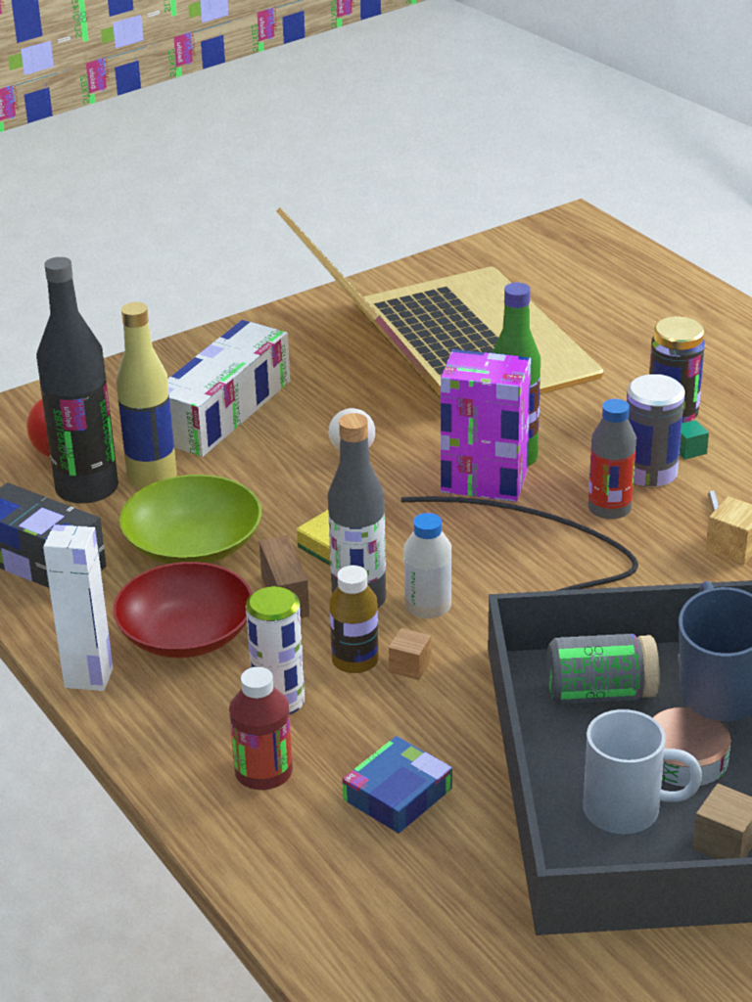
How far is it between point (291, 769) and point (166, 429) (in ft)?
1.771

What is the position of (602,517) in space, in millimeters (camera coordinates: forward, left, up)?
(2234, -263, -19)

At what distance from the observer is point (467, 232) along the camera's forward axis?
451.0cm

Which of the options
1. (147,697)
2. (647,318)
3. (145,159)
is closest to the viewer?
(147,697)

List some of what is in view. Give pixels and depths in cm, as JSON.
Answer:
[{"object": "cube", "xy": [730, 530], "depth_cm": 214.2}, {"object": "bottle", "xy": [427, 569], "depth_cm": 205.1}]

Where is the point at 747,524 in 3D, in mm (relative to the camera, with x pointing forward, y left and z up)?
(2137, -413, -27)

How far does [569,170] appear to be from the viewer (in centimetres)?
476.8

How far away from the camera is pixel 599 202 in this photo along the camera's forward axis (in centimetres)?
462.5

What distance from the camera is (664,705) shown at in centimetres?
196.1

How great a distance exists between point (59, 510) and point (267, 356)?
40.1 cm

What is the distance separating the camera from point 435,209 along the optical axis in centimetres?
460.8

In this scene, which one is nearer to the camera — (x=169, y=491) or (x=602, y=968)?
(x=602, y=968)

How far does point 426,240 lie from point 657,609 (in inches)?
101.40

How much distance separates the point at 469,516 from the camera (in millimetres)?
2244

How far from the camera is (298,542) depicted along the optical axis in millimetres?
2194

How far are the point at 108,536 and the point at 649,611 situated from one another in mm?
636

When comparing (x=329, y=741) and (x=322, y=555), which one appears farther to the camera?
(x=322, y=555)

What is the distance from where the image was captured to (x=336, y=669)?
2023 millimetres
